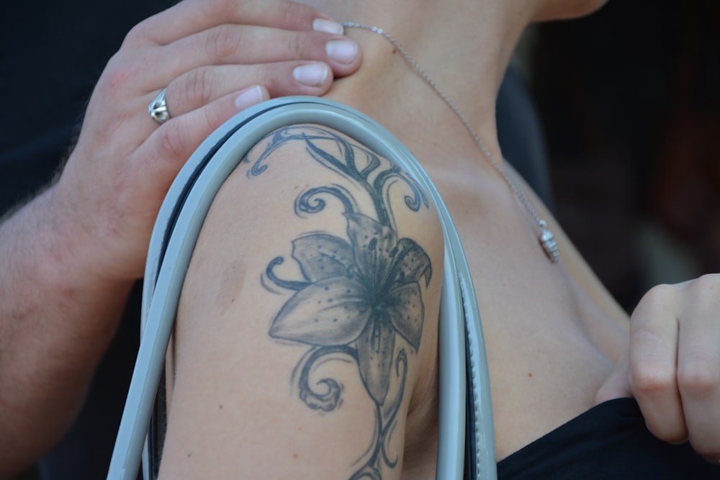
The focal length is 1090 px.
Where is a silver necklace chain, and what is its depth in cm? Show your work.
Position in the image: (505, 173)
Edge pixels: (351, 21), (559, 259)
Size in pixels = √((559 - 351)² + (259 - 21)²) = 316 px
Actual size ≈ 16.5 cm
Distance from the camera = focal length · actual size / size in pixels = 1090 · 16.5 / 316 = 56.9 cm
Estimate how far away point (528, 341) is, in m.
0.473
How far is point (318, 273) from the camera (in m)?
0.377
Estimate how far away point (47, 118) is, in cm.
68.6
